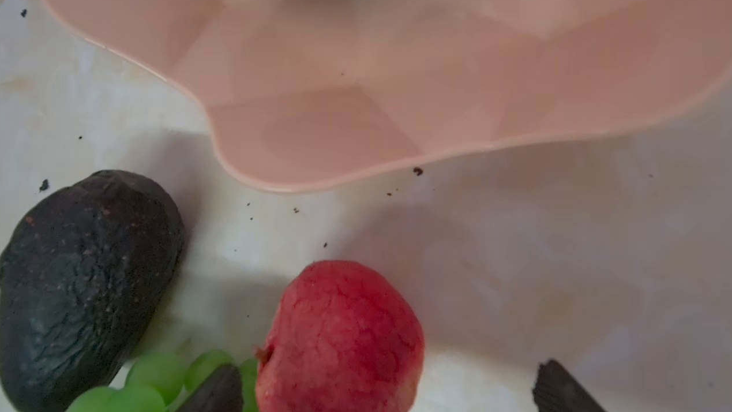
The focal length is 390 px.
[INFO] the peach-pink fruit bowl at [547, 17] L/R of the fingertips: Right
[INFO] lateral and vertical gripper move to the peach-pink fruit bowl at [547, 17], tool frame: Right 2.3in, up 2.7in
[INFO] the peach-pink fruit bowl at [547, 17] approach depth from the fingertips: 3.1in
